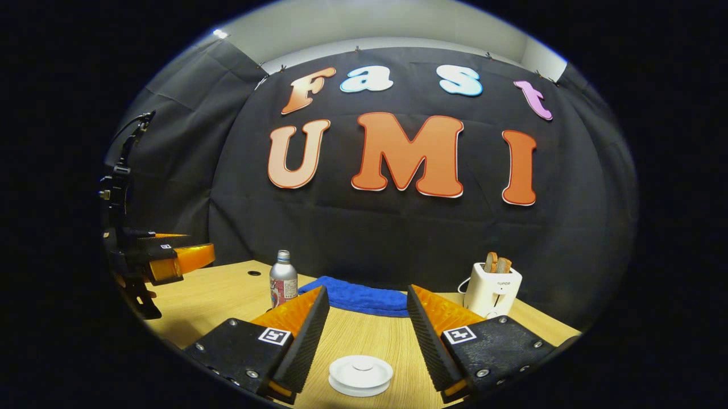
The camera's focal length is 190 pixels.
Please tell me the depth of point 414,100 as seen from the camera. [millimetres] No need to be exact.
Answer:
554
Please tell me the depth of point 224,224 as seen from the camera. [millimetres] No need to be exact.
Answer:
636
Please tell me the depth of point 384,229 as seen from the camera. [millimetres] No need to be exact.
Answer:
597
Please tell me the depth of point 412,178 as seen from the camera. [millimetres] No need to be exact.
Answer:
560
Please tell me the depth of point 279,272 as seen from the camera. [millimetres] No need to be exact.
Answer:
311
